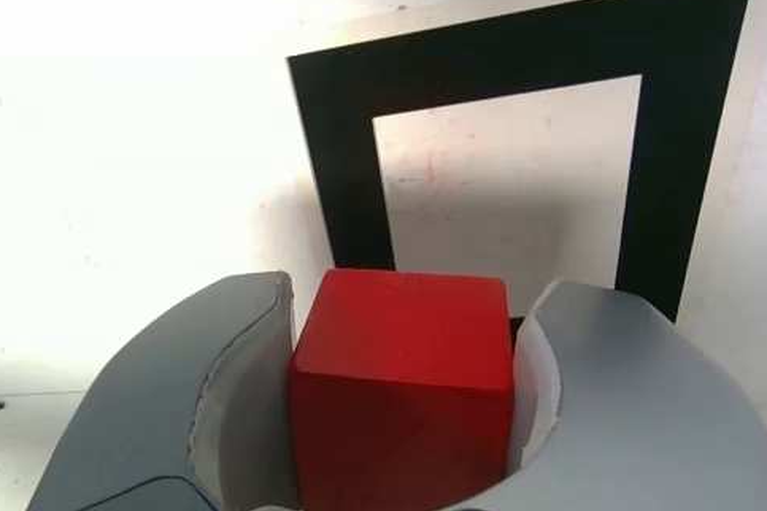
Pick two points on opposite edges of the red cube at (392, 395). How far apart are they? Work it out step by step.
Physical size ≈ 3.7 cm
Edges: (289, 395), (512, 395)
Size in pixels = 512 - 289 = 223 px
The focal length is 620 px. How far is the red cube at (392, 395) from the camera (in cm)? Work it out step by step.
Depth = focal length × physical size / size in pixels = 620 × 3.7 / 223 = 10.3 cm
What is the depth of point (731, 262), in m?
0.17
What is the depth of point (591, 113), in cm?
14.6
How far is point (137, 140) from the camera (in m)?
0.17
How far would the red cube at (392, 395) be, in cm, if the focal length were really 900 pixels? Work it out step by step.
Depth = focal length × physical size / size in pixels = 900 × 3.7 / 223 = 14.9 cm
